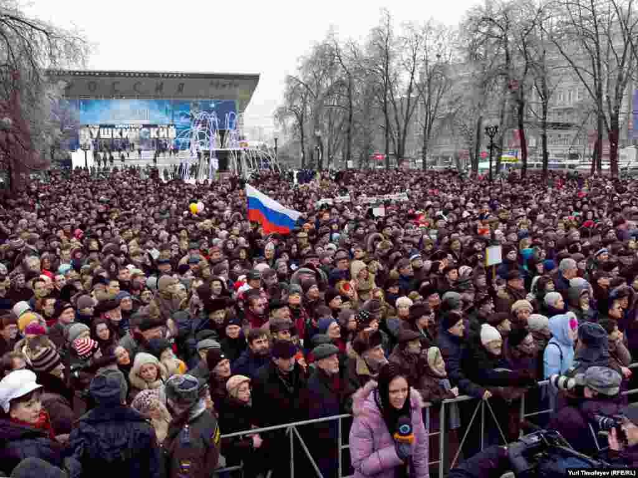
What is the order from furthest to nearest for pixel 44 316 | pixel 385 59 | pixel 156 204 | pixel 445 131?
pixel 445 131 > pixel 385 59 > pixel 156 204 > pixel 44 316

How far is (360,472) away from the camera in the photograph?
384 cm

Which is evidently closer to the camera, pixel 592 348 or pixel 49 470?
pixel 49 470

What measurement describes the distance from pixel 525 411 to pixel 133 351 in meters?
3.47

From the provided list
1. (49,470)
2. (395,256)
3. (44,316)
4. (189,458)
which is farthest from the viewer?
(395,256)

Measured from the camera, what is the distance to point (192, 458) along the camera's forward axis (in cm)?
356

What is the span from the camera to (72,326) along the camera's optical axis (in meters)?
5.66

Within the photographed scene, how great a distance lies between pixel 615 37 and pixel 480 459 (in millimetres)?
51666

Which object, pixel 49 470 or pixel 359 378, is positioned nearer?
pixel 49 470

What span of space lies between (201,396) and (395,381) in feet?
3.95

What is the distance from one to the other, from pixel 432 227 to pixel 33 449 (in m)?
12.5

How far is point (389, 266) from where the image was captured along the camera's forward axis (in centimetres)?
969

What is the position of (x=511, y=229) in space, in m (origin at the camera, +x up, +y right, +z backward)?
(0.19, 3.79, -12.03)

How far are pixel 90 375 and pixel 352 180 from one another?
28075mm

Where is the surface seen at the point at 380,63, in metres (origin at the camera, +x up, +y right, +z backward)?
(13.39, 4.73, -46.53)

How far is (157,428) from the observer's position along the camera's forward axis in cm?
393

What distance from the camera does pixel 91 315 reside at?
6.78 m

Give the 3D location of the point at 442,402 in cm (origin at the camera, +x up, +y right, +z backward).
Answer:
(-124, 94, -464)

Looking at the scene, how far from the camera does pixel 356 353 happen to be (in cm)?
512

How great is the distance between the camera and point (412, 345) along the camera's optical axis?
16.1 feet

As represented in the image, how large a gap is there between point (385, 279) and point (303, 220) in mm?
6279

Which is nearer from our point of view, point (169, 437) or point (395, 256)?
point (169, 437)

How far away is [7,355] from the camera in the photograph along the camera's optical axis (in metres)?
4.56
